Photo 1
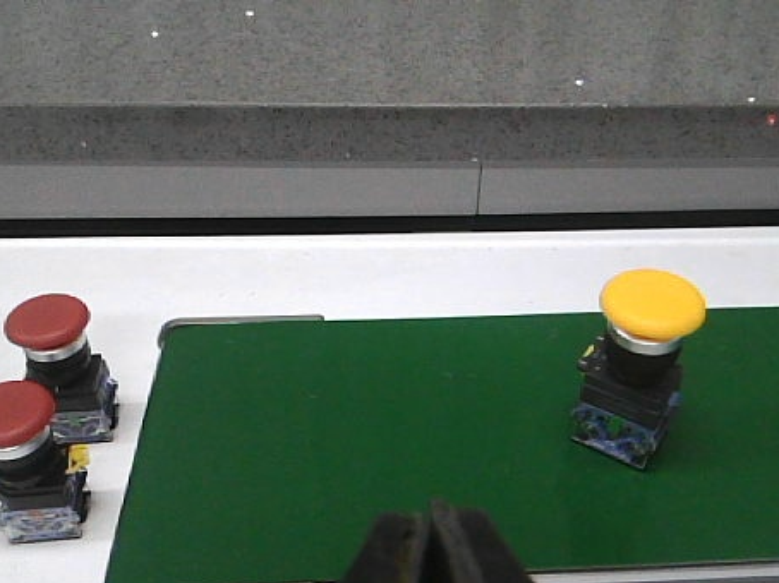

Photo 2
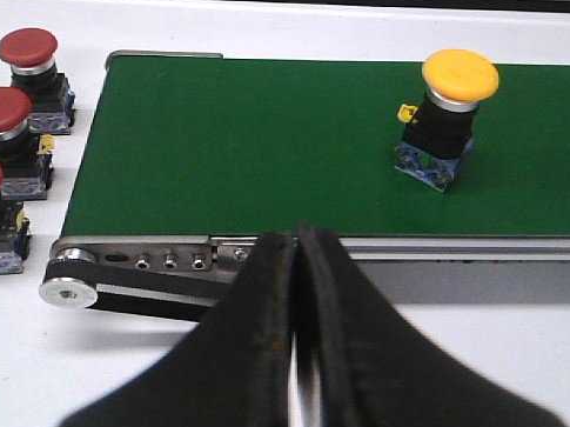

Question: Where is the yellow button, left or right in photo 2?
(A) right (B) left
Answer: (A) right

